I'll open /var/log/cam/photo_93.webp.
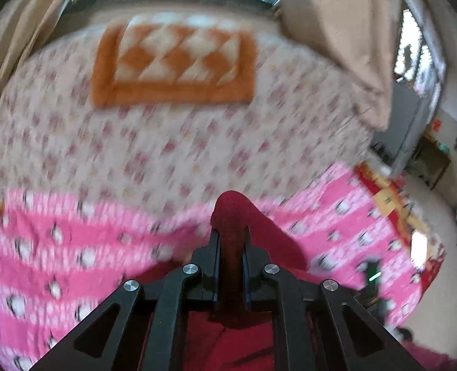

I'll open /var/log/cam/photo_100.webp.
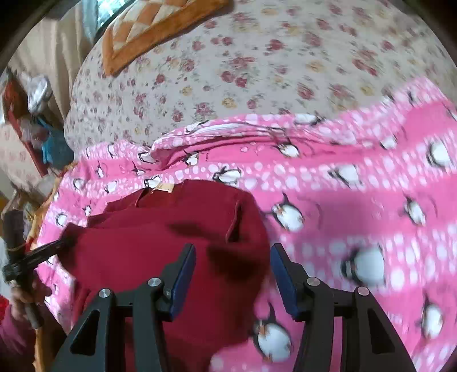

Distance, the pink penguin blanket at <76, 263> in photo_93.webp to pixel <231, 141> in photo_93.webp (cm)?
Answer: About 49.2 cm
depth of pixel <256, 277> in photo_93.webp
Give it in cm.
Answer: About 7.3 cm
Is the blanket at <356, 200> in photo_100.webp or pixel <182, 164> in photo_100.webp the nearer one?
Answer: The blanket at <356, 200> in photo_100.webp
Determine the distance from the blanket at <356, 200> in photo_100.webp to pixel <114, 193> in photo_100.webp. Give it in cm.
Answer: About 54.2 cm
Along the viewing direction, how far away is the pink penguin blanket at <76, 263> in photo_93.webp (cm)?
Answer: About 30.7 cm
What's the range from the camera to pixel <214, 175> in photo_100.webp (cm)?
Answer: About 30.3 cm
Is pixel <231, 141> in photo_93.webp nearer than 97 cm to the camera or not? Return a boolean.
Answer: True
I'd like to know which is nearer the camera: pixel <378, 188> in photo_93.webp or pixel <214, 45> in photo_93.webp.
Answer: Pixel <214, 45> in photo_93.webp
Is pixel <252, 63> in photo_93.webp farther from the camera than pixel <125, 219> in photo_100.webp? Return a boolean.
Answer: True
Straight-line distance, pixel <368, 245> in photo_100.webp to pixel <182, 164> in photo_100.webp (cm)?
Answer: About 34.8 cm
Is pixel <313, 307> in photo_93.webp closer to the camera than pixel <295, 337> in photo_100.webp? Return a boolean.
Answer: True
